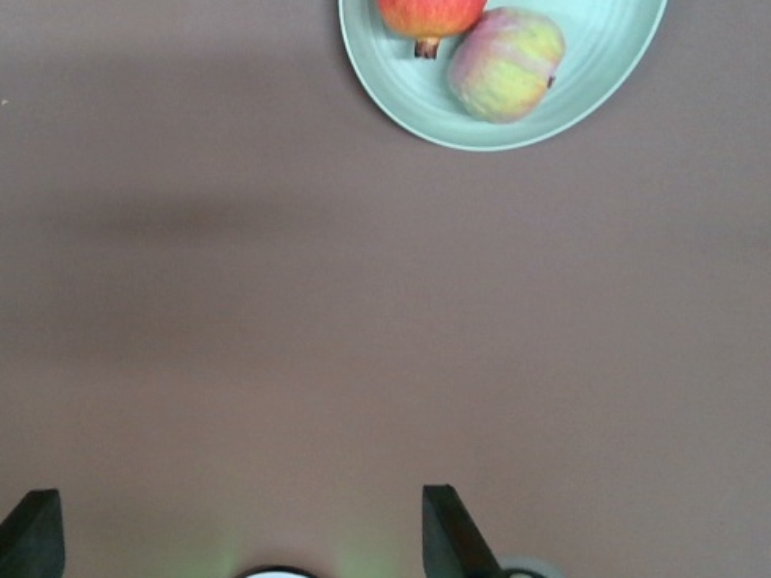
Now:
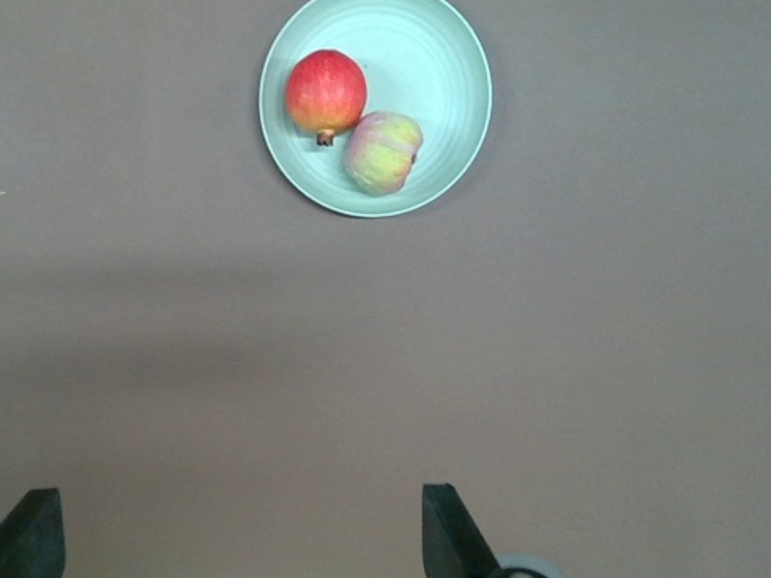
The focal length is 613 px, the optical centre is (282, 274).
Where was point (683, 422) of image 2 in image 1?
out of view
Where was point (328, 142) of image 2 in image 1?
[431, 53]
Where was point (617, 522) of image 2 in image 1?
[709, 491]
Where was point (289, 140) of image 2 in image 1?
[374, 43]
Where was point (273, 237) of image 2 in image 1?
[345, 166]
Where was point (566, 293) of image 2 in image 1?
[709, 248]
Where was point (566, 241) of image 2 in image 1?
[725, 185]
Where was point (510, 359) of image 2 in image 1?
[621, 321]
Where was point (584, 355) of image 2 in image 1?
[714, 320]
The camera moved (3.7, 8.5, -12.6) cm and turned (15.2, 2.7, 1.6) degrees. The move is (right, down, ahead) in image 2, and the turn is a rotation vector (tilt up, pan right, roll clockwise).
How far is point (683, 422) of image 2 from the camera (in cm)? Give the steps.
In image 1: out of view, so can't triangulate
Estimated depth ≈ 65.7 cm
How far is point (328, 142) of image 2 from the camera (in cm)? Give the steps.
In image 1: (431, 53)
Lens distortion: small
With the camera's turn undone = (431, 53) rotated by (-15.2, -2.7, -1.6) degrees = (389, 222)
Parallax in y = 222 - 142 = 80 px
Pixels from centre = 222 - 274 = -52 px
Depth = (focal length * move down - pixels from centre * move ahead) / parallax = (613 * 8.5 - (-52) * (-12.6)) / 80 = (5210.5 - 655.2) / 80 = 4555.3 / 80 = 56.9 cm
